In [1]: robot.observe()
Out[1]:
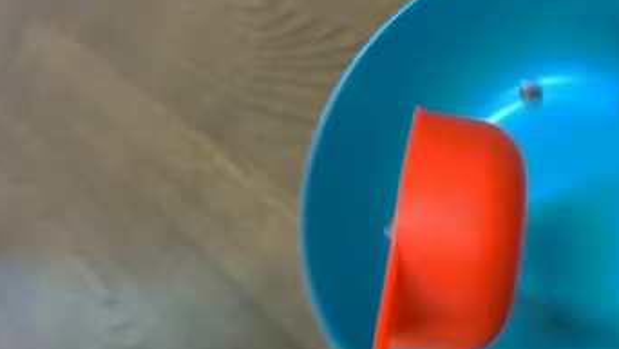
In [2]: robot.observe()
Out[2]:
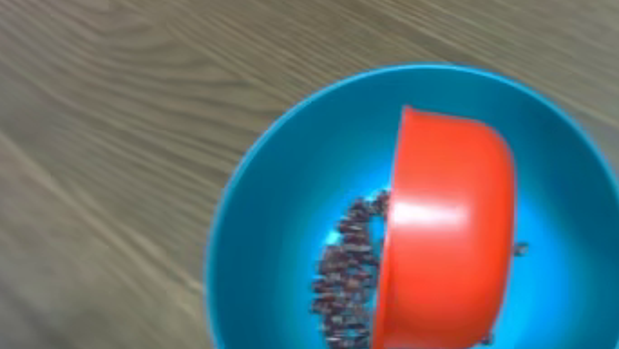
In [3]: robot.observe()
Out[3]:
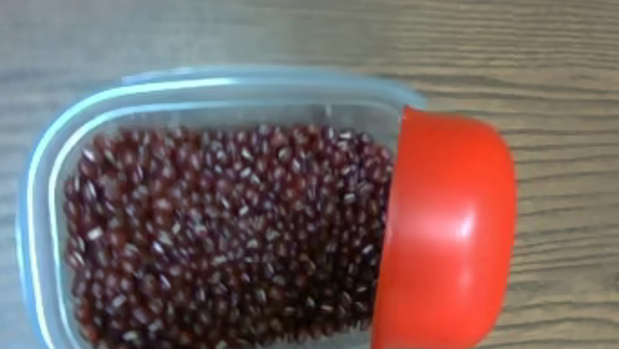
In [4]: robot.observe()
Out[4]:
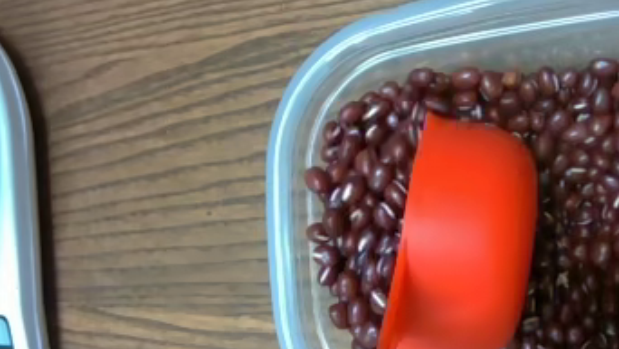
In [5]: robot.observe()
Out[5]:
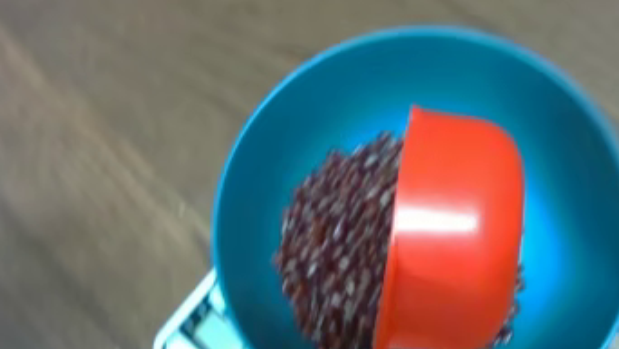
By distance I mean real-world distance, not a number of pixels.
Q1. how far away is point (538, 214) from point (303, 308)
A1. 12.1 centimeters

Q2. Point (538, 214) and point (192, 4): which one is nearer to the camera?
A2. point (538, 214)

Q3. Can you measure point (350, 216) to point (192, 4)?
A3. 20.2 centimeters

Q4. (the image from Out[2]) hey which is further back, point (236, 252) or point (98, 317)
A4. point (98, 317)

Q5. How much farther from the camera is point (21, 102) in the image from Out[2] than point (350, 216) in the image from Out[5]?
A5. 17.4 centimeters

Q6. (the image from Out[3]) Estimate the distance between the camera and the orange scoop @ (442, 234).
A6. 11.9 centimeters

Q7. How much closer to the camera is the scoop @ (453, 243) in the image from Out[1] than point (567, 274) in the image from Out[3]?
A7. 19.8 centimeters

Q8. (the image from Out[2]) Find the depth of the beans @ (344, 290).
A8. 28.4 centimeters

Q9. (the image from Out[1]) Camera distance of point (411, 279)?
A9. 12.7 centimeters

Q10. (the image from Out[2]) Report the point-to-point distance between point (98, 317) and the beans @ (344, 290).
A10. 16.7 centimeters

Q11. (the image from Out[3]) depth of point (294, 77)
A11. 22.6 centimeters

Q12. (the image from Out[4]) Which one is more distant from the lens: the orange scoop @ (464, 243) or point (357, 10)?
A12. point (357, 10)

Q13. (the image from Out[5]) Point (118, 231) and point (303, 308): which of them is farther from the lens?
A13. point (118, 231)

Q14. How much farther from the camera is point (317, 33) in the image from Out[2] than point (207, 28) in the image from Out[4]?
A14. 13.5 centimeters

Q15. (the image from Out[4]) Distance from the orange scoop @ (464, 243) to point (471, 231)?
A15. 0.3 centimeters

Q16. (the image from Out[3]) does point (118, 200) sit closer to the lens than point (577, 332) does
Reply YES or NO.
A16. YES

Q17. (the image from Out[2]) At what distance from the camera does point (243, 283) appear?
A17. 26.0 centimeters

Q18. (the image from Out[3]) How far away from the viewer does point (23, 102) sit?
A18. 27.3 centimeters

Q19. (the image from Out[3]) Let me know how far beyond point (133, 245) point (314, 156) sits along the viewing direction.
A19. 3.5 centimeters

